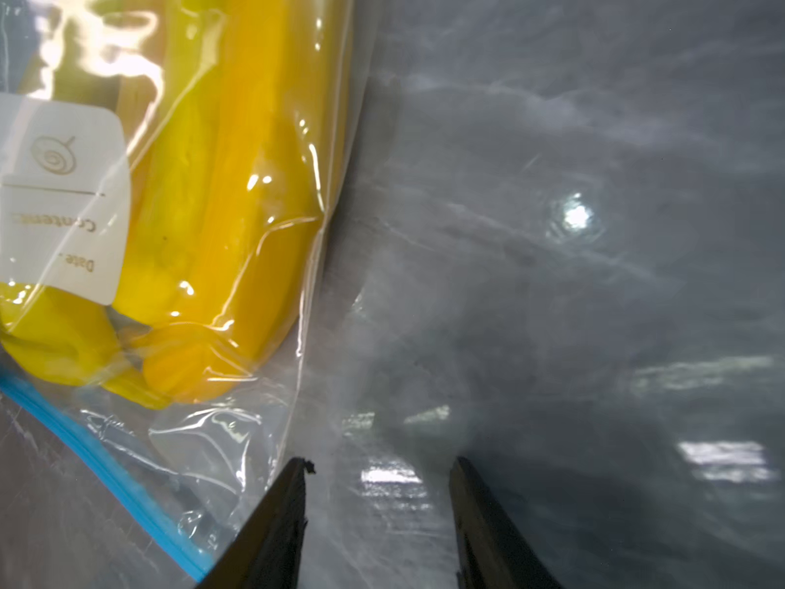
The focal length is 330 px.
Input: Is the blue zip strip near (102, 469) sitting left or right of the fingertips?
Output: Left
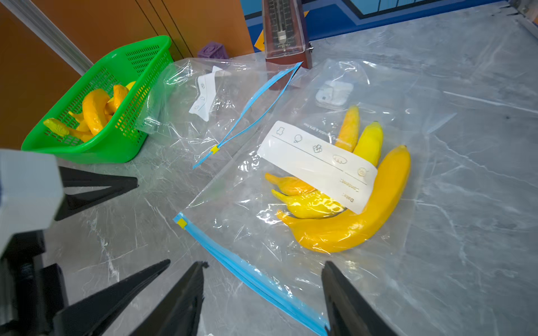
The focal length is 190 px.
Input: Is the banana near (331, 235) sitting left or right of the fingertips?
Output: Right
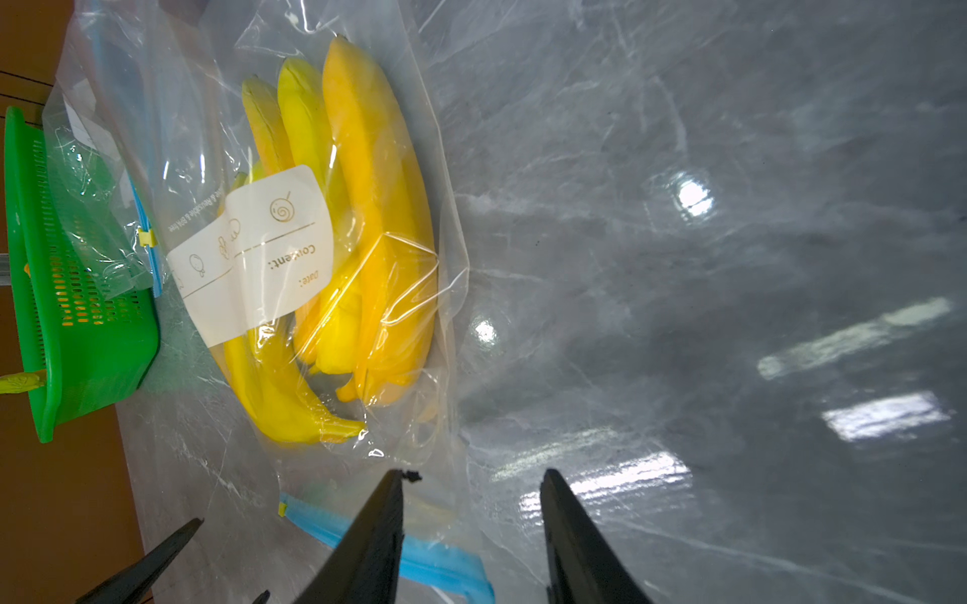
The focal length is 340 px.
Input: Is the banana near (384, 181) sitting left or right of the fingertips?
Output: Left
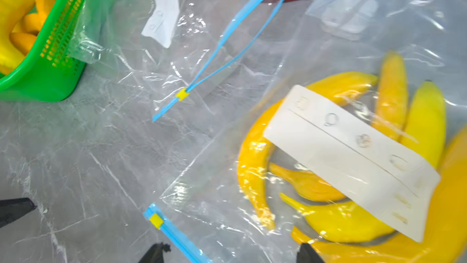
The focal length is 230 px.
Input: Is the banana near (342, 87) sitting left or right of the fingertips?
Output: Right
